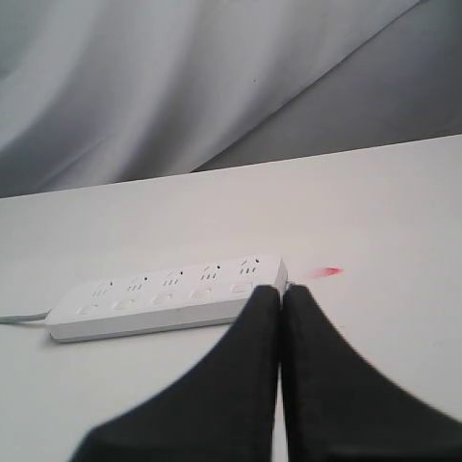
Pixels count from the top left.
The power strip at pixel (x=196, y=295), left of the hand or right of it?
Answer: left
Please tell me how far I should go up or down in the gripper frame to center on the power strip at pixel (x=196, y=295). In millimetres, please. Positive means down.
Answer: 154
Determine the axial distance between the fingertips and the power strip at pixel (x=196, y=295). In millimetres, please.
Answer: 286
